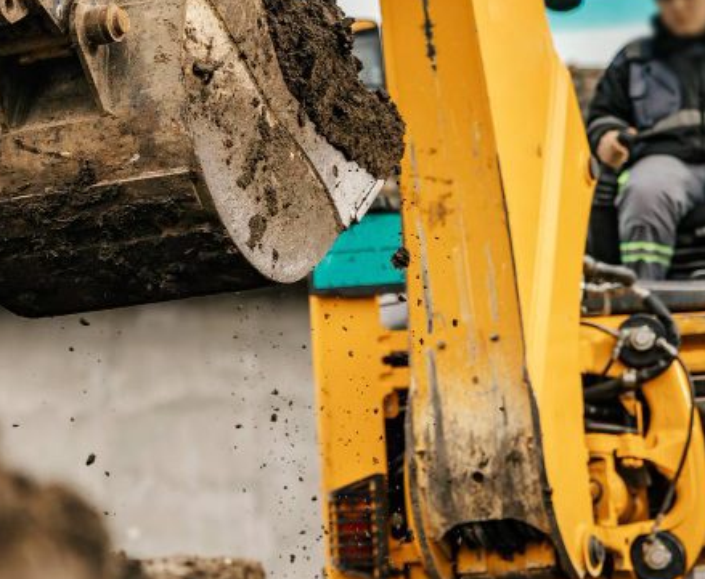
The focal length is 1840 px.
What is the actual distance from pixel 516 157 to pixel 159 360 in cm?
823

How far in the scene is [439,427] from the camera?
14.1 feet

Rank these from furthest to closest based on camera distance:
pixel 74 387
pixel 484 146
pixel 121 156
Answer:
1. pixel 74 387
2. pixel 484 146
3. pixel 121 156

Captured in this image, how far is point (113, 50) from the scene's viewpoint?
3157mm

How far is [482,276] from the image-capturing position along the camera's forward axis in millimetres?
4296

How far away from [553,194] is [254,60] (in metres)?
1.37

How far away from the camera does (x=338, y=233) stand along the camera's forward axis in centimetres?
362

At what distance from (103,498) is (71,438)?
876 mm

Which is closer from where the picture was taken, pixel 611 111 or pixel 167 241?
pixel 167 241

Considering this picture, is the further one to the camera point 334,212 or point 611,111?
point 611,111

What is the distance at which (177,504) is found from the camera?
1212 centimetres

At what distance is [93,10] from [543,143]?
172cm

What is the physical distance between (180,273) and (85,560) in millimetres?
1666

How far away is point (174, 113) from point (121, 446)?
9.38 m

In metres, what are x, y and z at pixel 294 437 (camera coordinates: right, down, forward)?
(-0.38, 0.97, 12.12)

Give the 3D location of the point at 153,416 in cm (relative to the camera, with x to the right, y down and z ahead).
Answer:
(-133, 85, 1232)

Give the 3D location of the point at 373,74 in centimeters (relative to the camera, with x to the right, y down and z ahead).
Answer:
(7, -74, 635)

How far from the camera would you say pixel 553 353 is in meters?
4.41

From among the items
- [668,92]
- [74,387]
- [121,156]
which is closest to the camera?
[121,156]

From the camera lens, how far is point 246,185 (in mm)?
3263

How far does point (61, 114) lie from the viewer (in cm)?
319

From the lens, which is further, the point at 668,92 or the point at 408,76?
the point at 668,92

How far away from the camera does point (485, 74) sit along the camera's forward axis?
4302 mm
